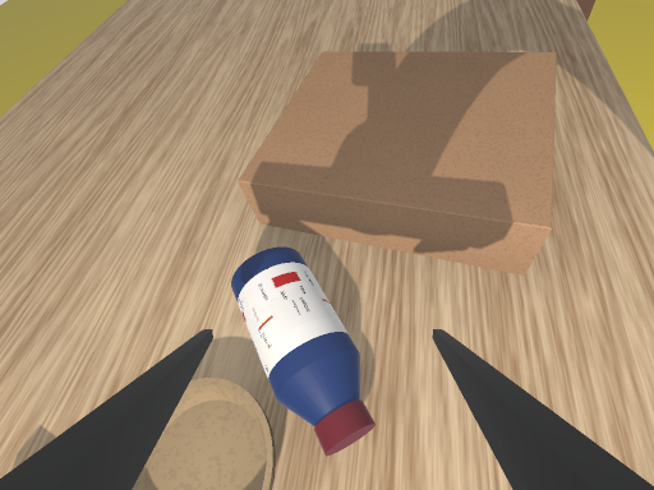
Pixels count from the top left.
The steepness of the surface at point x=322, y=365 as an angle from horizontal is 32 deg.
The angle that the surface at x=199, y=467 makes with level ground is 0 deg.
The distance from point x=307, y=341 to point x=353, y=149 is 15 centimetres.
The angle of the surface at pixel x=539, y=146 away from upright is 90 deg.
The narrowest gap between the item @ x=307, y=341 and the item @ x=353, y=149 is 4 centimetres.
